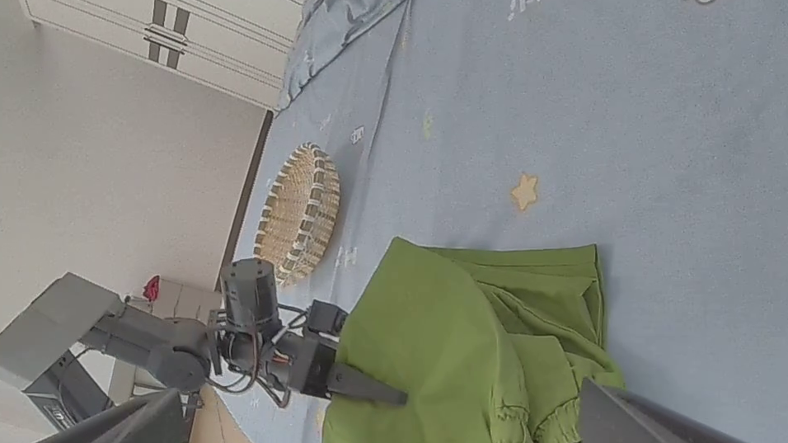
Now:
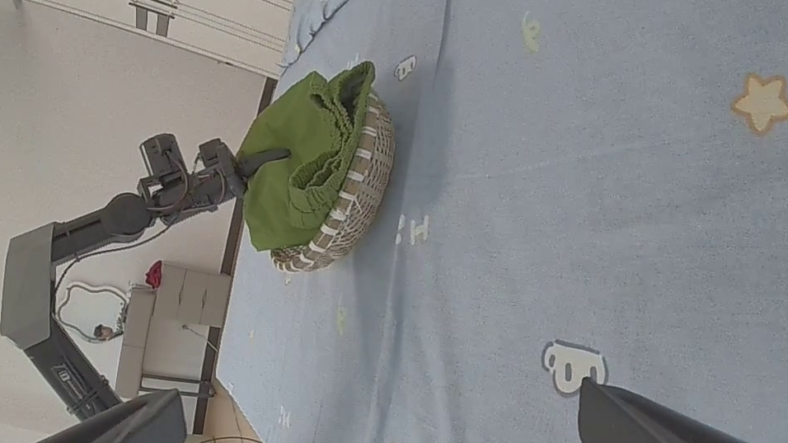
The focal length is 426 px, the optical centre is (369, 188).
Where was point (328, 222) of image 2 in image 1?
[291, 250]
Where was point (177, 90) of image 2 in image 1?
[184, 117]
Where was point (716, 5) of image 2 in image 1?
[518, 122]
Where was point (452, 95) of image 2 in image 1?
[380, 162]
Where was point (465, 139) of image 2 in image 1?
[382, 195]
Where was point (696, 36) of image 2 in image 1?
[503, 143]
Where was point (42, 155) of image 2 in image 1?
[53, 170]
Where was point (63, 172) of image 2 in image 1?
[71, 187]
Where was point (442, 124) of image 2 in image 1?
[371, 182]
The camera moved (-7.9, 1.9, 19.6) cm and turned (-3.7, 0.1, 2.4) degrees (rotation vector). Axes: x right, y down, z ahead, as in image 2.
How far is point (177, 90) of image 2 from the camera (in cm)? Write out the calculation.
Same point in image 1: (184, 117)
Lens distortion: too large to triangulate
Depth: about 324.5 cm
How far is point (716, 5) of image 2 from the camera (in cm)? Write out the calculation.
Same point in image 1: (518, 122)
Lens distortion: too large to triangulate
Depth: about 21.7 cm
